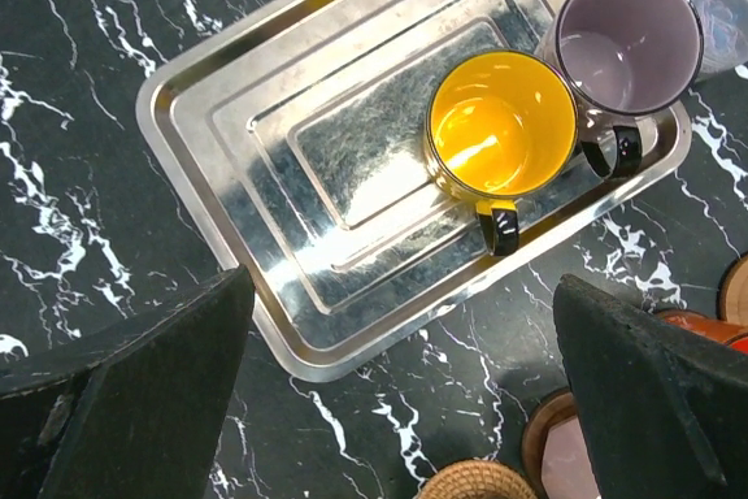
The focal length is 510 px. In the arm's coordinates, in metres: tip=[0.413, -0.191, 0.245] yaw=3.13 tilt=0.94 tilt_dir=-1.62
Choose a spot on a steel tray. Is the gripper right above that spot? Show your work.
Steel tray: at (281, 127)
Where the gripper would land: (390, 267)
Offset right in the picture ~ -0.081 m
Offset up in the picture ~ 0.102 m
Picture right, in the arm's axes = (cos(yaw), sin(yaw)) = (cos(3.13), sin(3.13)) = (-1.000, 0.012)
Picture up, in the arm's axes = (-sin(yaw), cos(yaw)) = (-0.012, -1.000)
Move = offset right * picture right + offset up * picture up = -0.081 * (-1.000, 0.012) + 0.102 * (-0.012, -1.000) = (0.080, -0.103) m
Goal = tip + move = (0.413, -0.191) + (0.080, -0.103) = (0.493, -0.294) m
Distance to move = sqrt(0.080**2 + (-0.103)**2) = 0.130 m
Lined up (within 0.02 m)? 0.130 >= 0.02, so no
